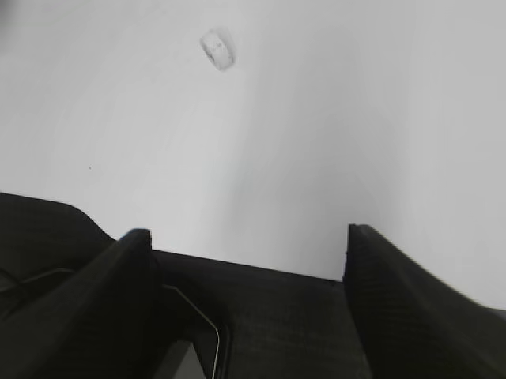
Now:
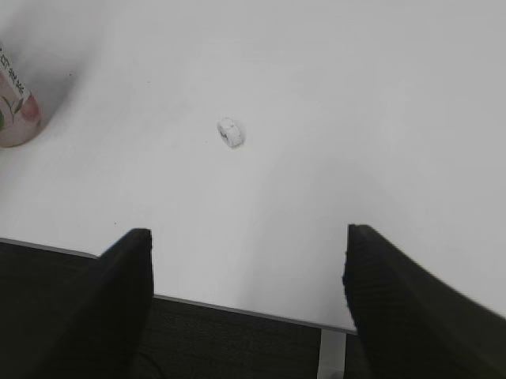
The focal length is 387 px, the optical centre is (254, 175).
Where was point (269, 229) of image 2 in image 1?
[264, 173]
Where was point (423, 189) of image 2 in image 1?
[443, 122]
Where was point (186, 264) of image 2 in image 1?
[176, 213]
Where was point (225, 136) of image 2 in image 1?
[211, 56]
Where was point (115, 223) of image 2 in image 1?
[92, 167]
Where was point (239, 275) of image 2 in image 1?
[233, 224]
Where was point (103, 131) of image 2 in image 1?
[60, 47]
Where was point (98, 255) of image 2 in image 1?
[79, 203]
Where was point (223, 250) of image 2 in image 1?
[214, 198]
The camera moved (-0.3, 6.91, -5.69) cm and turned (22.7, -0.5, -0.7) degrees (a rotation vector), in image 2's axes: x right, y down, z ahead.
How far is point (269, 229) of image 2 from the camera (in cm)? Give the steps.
In image 1: (264, 173)
Lens distortion: small
Corrected for the turn = (264, 173) rotated by (-22.7, 0.5, 0.7) degrees = (267, 335)
Disparity in y = 335 - 229 = 106 px
Pixels from centre = 335 - 175 = 160 px
Depth = (focal length * move down - pixels from centre * move ahead) / disparity = (387 * 6.91 - 160 * (-5.69)) / 106 = (2674.17 - (-910.4)) / 106 = 3584.57 / 106 = 33.8 cm
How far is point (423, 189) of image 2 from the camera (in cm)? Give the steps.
In image 1: (443, 122)
Lens distortion: small
Corrected for the turn = (443, 122) rotated by (-22.7, 0.5, 0.7) degrees = (452, 281)
Disparity in y = 281 - 189 = 92 px
Pixels from centre = 281 - 175 = 106 px
Depth = (focal length * move down - pixels from centre * move ahead) / disparity = (387 * 6.91 - 106 * (-5.69)) / 92 = (2674.17 - (-603.14)) / 92 = 3277.31 / 92 = 35.6 cm
